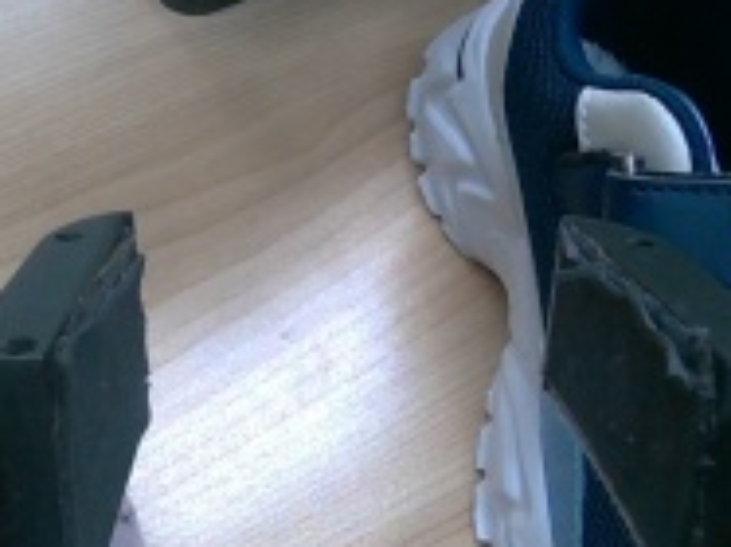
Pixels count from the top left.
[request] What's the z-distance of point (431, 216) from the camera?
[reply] 251 mm.
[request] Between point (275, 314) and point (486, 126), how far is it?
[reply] 73 mm.
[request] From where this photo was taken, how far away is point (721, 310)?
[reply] 88 mm.
